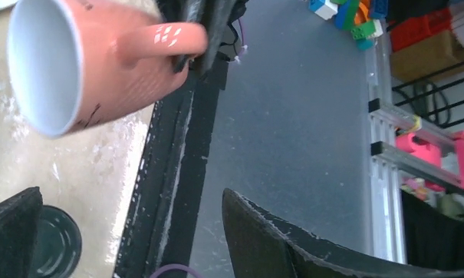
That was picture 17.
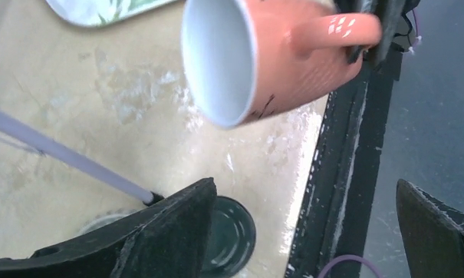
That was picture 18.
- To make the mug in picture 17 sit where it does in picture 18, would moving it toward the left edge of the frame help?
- No.
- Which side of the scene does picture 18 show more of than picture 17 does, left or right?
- Left.
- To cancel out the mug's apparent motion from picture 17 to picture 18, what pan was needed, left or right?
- Right.
